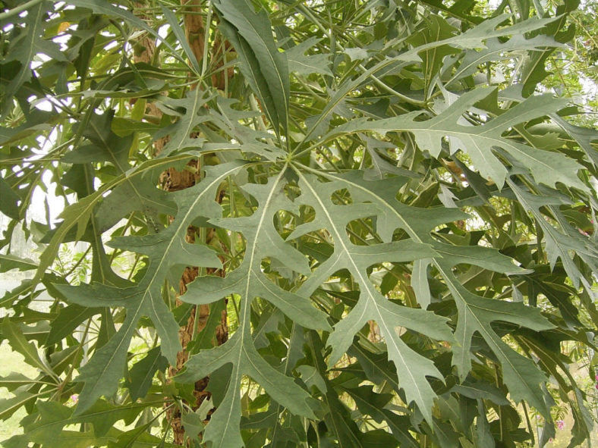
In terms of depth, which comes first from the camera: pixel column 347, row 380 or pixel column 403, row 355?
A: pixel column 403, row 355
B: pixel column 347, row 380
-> A: pixel column 403, row 355
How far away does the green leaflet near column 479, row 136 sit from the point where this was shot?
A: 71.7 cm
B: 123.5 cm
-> A: 71.7 cm
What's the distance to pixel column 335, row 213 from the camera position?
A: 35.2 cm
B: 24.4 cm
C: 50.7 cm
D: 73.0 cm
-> D: 73.0 cm
